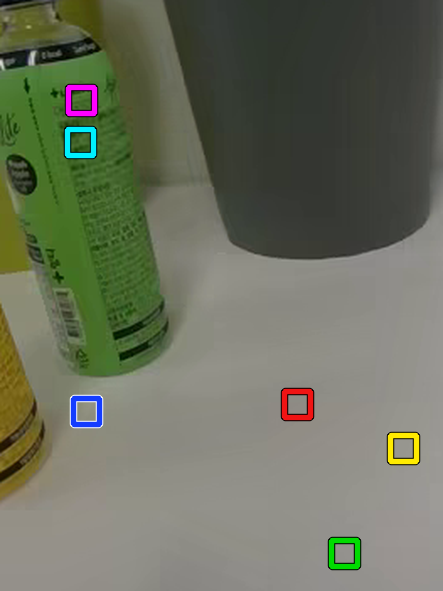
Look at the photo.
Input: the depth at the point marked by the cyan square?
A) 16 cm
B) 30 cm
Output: B
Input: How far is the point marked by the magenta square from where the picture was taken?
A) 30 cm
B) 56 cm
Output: A
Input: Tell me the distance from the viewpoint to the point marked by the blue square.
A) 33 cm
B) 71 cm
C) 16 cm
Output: A
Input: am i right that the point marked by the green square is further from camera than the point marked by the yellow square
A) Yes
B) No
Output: B
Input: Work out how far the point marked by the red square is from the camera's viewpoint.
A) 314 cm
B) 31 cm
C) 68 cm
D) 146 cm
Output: B
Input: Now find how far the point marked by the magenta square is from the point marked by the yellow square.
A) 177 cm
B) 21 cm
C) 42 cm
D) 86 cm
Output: B
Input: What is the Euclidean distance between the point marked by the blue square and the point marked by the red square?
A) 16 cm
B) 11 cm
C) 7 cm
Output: B
